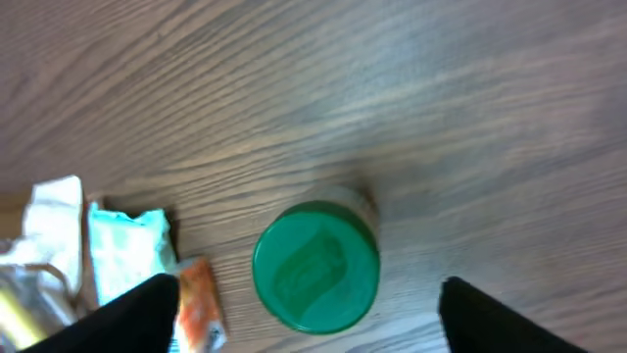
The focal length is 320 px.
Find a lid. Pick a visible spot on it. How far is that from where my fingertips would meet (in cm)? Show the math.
Where the fingertips would meet: at (310, 292), depth ≈ 9.5 cm
Lid: at (315, 267), depth ≈ 13.5 cm
Ahead = object depth - fingertip depth = 13.5 - 9.5 = 4.0 cm
Right of the fingertips ≈ 0.2 cm
Down from the fingertips ≈ 0.4 cm
Total distance = sqrt(ahead^2 + right^2 + down^2) = sqrt(4.0^2 + 0.2^2 + 0.4^2) = 4.0 cm
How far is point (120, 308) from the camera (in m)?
0.070
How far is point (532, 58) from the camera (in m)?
0.200
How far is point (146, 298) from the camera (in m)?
0.078
